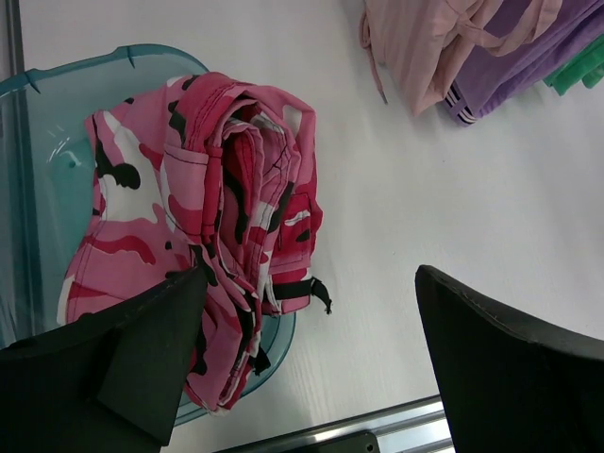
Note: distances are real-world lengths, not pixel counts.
The segment joining point <44, 82> and point <578, 107> has a length of six hundred sixty millimetres.
The segment joining point <65, 186> and point <322, 238> has a length of three hundred six millimetres.
The segment joining point <249, 147> and point <355, 205> has a length of one hundred ninety-one millimetres.
In camera coordinates, point <65, 186> has a depth of four hundred twenty-five millimetres.
Along the camera's viewing axis, point <322, 238> is four hundred thirty-nine millimetres out.
In this photo, of point <370, 406> and point <578, 107>, the more distant one is point <578, 107>.
